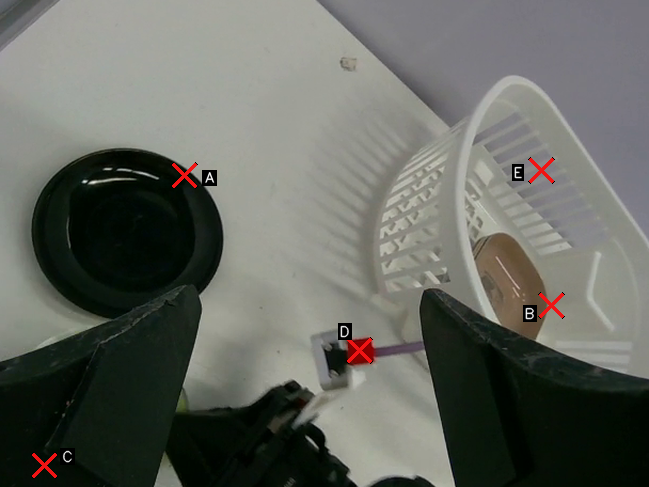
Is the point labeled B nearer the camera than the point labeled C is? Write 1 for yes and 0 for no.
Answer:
0
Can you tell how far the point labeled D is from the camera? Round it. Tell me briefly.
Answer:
About 30 cm.
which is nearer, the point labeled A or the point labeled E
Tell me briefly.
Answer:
It's the point labeled A.
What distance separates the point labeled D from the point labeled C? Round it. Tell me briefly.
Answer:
24 cm or so.
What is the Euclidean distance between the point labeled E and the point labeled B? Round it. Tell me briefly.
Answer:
Just about 20 cm.
